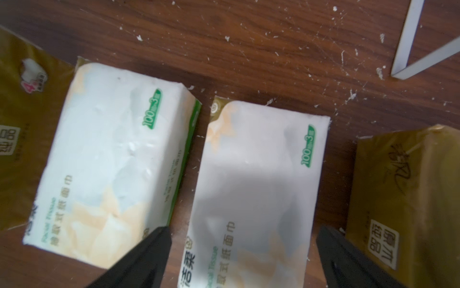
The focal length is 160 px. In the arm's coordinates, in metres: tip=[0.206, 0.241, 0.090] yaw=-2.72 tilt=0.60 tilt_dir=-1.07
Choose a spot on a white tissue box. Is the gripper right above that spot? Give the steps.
White tissue box: pixel (111, 180)
Spot straight below the gripper: (245, 231)
Error right in the picture ≈ -0.096 m
Error up in the picture ≈ 0.028 m
Picture right, in the arm's axes = (cos(yaw), sin(yaw)) = (cos(-2.72), sin(-2.72)) = (-0.912, -0.409)
Picture up, in the arm's axes = (-sin(yaw), cos(yaw)) = (0.409, -0.912)
Move = error right × picture right + error up × picture up = -0.096 × (-0.912, -0.409) + 0.028 × (0.409, -0.912) = (0.099, 0.014) m
Goal = tip + move = (0.206, 0.241) + (0.099, 0.014) = (0.305, 0.255) m
Length of the move = √(0.099² + 0.014²) = 0.100 m
Lined up (within 0.02 m)? 0.100 ≥ 0.02, so no
